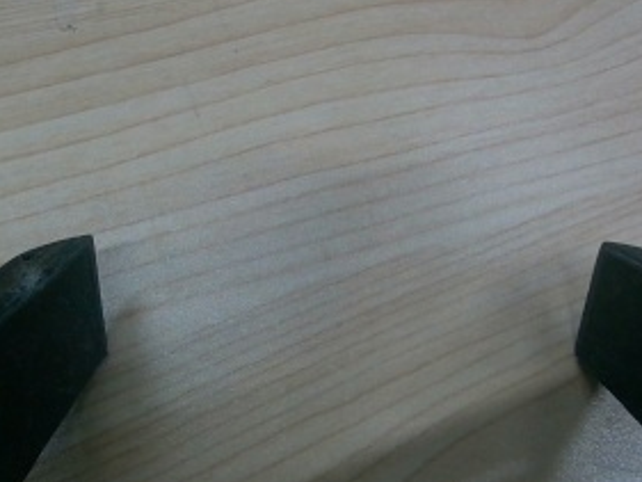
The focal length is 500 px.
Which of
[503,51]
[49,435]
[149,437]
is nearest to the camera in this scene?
[49,435]

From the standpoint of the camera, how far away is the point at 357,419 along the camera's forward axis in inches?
3.80

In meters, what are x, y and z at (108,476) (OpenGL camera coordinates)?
(-0.040, -0.044, -0.090)

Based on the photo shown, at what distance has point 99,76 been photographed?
12.7cm

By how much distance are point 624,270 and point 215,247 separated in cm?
7.6

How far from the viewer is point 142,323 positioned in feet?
0.33

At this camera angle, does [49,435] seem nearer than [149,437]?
Yes

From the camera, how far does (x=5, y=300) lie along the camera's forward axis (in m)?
0.07

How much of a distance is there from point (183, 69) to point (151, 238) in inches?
1.92

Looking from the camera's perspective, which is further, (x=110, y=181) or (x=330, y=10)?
(x=330, y=10)

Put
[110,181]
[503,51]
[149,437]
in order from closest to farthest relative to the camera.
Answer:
1. [149,437]
2. [110,181]
3. [503,51]

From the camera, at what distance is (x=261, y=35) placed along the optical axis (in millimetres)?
135

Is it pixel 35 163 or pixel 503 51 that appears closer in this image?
pixel 35 163

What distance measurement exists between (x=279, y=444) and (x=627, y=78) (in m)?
0.13

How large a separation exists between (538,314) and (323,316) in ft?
0.15

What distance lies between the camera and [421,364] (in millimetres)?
102

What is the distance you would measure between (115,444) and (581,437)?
90 millimetres

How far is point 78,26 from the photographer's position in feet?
0.44

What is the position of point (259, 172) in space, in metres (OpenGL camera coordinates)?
(-0.015, 0.016, -0.118)

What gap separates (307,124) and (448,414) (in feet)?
0.24

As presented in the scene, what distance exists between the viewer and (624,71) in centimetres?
13.6

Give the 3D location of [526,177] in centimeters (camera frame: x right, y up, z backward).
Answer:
(4.9, 1.5, -12.1)

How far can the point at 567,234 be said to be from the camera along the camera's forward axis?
0.379ft
